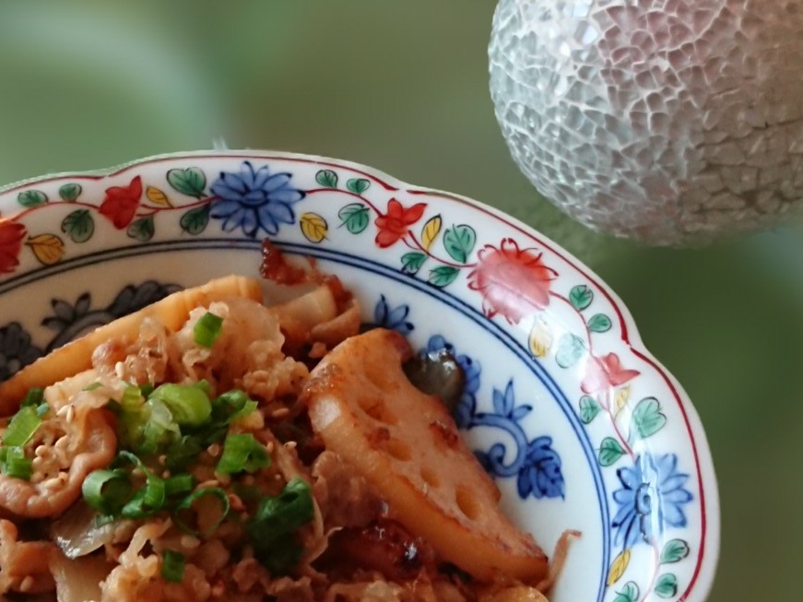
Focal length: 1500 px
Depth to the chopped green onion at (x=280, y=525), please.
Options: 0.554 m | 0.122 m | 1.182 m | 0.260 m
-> 0.260 m
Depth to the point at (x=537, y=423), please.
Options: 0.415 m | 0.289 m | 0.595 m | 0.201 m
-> 0.289 m
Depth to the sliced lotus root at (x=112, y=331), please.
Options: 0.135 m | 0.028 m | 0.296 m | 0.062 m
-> 0.296 m
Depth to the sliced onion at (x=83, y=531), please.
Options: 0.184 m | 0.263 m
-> 0.263 m
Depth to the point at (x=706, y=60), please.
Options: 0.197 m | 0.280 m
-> 0.280 m
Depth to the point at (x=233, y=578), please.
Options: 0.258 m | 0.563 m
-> 0.258 m
